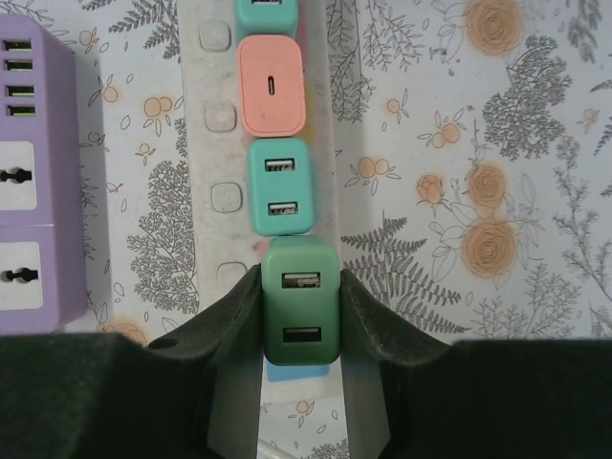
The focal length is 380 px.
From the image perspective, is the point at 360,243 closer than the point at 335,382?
No

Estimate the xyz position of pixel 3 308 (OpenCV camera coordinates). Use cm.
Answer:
(-15.0, 4.0, 18.4)

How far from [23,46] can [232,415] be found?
0.21 metres

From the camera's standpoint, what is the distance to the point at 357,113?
0.23 metres

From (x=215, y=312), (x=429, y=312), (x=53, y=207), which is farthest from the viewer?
(x=429, y=312)

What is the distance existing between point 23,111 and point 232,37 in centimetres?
11.1

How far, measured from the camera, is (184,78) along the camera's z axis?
0.19 metres

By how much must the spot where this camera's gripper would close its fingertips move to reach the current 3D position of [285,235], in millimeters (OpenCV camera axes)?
(-8, -16, 8)

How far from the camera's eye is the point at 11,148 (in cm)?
18.2

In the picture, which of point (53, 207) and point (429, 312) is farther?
point (429, 312)

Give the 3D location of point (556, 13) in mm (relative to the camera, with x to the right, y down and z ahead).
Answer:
(167, -144, 251)

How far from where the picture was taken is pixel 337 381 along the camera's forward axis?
0.21m

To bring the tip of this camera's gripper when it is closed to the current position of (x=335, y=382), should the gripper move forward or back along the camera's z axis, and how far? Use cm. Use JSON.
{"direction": "forward", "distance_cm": 5.9}

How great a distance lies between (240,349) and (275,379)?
0.455 ft

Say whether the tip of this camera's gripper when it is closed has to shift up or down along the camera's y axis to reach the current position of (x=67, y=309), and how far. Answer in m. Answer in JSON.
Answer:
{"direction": "down", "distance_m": 0.023}

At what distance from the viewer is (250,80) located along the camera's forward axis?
6.11 inches

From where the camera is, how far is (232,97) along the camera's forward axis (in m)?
0.20

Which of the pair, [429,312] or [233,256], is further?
[429,312]

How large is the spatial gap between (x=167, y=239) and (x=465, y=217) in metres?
0.19

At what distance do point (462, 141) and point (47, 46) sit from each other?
0.24m

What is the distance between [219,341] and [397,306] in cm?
18.5

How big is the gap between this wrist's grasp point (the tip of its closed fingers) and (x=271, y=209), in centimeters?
3.1

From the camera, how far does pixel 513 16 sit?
247 mm

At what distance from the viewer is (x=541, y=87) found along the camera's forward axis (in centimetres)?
25.2

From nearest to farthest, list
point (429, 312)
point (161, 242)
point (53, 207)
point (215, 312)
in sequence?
point (215, 312), point (53, 207), point (161, 242), point (429, 312)

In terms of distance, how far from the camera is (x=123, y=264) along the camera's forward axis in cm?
22.0

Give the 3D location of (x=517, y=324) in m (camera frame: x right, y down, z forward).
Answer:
(0.143, 0.066, 0.255)
